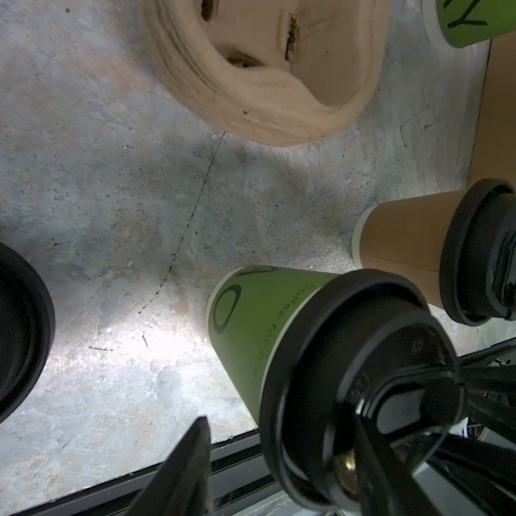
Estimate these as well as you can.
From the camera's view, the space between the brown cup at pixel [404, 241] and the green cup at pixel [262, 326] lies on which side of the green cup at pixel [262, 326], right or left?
Right.
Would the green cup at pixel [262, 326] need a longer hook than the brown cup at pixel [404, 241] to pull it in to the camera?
No.
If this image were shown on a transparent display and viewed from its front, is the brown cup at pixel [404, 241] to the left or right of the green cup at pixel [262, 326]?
Right.
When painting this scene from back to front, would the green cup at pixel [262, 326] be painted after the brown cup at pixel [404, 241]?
Yes.
